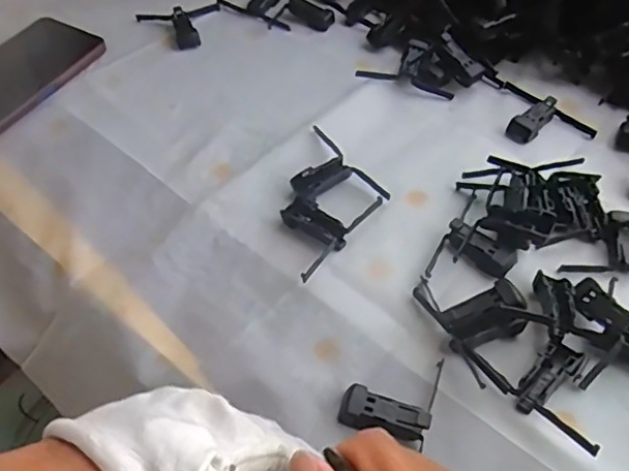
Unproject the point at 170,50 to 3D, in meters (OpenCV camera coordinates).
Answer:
(-0.130, -0.167, 0.543)

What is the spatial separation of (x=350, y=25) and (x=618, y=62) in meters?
0.237

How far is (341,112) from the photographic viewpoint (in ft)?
1.615

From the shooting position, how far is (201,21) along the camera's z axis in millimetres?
566

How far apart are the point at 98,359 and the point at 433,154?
28.0 cm

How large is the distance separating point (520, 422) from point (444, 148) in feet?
0.719

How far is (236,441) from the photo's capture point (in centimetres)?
25.3

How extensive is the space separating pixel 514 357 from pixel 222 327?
0.578 feet

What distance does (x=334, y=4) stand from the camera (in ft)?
1.912

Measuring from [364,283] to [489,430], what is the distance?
115mm

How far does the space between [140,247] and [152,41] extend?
237 mm

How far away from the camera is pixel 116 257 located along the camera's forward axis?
1.318 feet

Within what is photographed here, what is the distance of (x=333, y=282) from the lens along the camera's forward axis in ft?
1.293

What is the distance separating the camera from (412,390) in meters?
0.347

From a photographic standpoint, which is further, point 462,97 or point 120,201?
point 462,97

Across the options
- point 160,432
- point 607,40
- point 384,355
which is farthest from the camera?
point 607,40

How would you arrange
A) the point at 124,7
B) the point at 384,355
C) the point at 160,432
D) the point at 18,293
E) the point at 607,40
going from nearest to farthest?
the point at 160,432, the point at 384,355, the point at 18,293, the point at 607,40, the point at 124,7

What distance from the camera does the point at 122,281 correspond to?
39.0 centimetres

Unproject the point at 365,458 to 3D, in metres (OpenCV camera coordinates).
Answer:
(0.021, 0.092, 0.253)

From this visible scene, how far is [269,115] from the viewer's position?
1.614 feet

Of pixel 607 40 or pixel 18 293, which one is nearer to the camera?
pixel 18 293

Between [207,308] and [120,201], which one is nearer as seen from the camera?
[207,308]

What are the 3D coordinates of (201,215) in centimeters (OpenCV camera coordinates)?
(-7.9, -1.4, 42.1)
